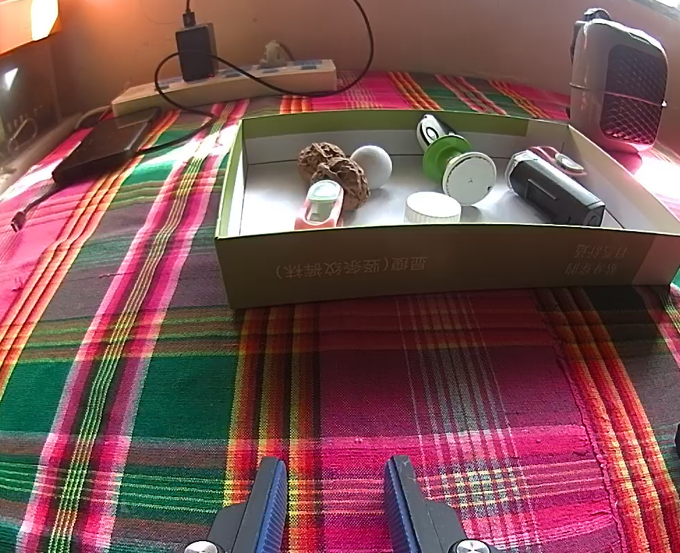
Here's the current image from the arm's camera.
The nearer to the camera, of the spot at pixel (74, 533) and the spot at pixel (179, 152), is the spot at pixel (74, 533).
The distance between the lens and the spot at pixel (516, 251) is 6.7 inches.
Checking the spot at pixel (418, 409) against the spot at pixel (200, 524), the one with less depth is the spot at pixel (200, 524).
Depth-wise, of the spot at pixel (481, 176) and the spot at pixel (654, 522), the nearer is the spot at pixel (654, 522).
